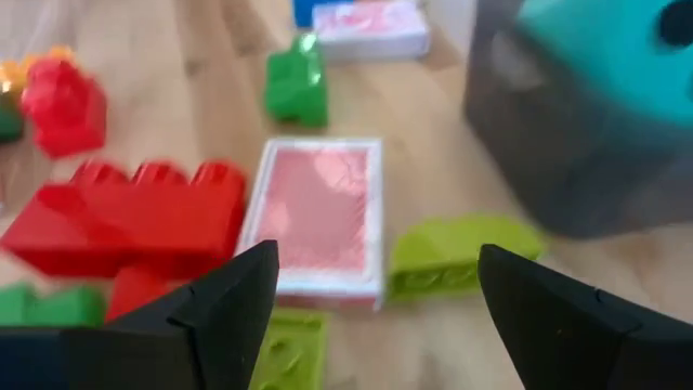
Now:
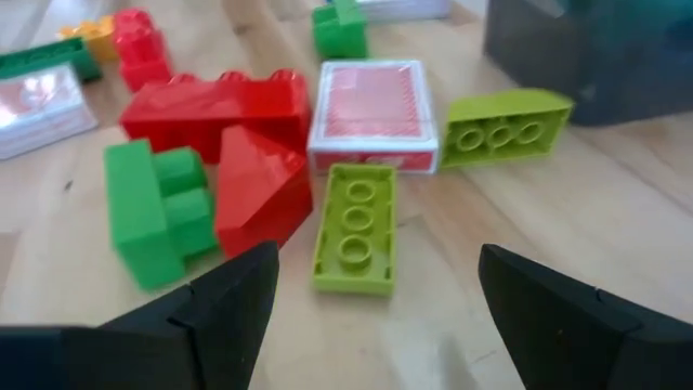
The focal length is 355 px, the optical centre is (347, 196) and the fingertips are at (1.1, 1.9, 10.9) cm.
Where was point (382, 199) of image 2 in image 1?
[307, 363]
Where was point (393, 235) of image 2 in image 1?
out of view
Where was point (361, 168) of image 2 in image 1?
[286, 318]
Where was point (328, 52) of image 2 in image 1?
[280, 114]
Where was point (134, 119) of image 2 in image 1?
[18, 244]
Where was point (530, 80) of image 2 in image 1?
[509, 170]
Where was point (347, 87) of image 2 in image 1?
[287, 186]
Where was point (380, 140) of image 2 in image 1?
[313, 281]
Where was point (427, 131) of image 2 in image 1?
[371, 264]
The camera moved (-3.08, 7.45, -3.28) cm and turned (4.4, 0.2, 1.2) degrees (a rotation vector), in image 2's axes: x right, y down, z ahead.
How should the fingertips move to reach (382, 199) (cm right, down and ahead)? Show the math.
Same point in image 1: (307, 363)
Lens distortion: small
Without the rotation = (307, 363) rotated by (-4.4, -0.2, -1.2) degrees = (308, 399)
Shift in y = 399 - 199 = 200 px
Pixels from centre = 399 - 196 = 203 px
Depth = (focal length · move down - pixels from centre · move ahead) / shift = (355 · 7.45 - 203 · (-3.28)) / 200 = (2644.75 - (-665.84)) / 200 = 3310.59 / 200 = 16.6 cm
Right of the camera = (x - centre x) · depth / focal length = (382 - 347) · 16.6 / 355 = 1.6 cm
Down from the camera = (y - centre y) · depth / focal length = (199 - 196) · 16.6 / 355 = 0.1 cm
Offset = (right, down, depth) - fingertips = (1.6, 0.1, 16.6) - (1.1, 1.9, 10.9) = (0.5, -1.8, 5.7) cm
Would the fingertips close on that exact spot? no
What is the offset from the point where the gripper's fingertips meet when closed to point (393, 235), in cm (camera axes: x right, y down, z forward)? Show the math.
Same point in image 1: out of view, so can't triangulate
Estimated depth ≈ 14.3 cm
Right of the camera = (x - centre x) · depth / focal length = (393 - 347) · 14.3 / 355 = 1.9 cm
Down from the camera = (y - centre y) · depth / focal length = (235 - 196) · 14.3 / 355 = 1.6 cm
Offset = (right, down, depth) - fingertips = (1.9, 1.6, 14.3) - (1.1, 1.9, 10.9) = (0.8, -0.3, 3.4) cm
Would the fingertips close on that exact spot? no
